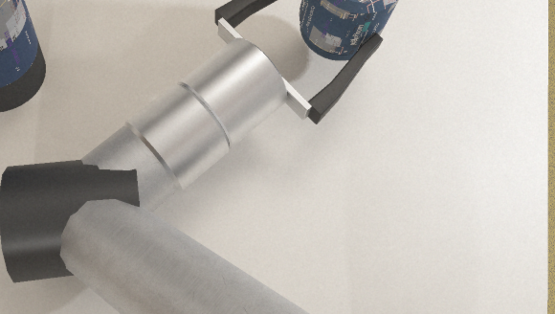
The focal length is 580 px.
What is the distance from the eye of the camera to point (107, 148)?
42.2cm

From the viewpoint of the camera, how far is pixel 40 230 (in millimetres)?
385

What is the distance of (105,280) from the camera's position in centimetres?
36.3

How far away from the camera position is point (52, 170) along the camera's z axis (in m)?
0.41

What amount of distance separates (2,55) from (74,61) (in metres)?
0.10

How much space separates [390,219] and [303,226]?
82mm

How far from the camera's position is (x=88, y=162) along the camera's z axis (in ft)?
1.37

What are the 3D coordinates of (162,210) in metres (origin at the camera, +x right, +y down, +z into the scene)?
(-0.100, 0.046, 0.500)

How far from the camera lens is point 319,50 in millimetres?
540

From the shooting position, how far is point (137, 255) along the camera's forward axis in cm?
35.6

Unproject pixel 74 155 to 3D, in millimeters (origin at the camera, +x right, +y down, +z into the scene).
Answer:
(-181, -1, 504)

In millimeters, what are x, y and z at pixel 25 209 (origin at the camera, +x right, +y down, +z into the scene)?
(-171, 35, 384)

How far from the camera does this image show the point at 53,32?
0.55m

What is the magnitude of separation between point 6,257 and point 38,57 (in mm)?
197

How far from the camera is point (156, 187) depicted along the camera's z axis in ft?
1.39
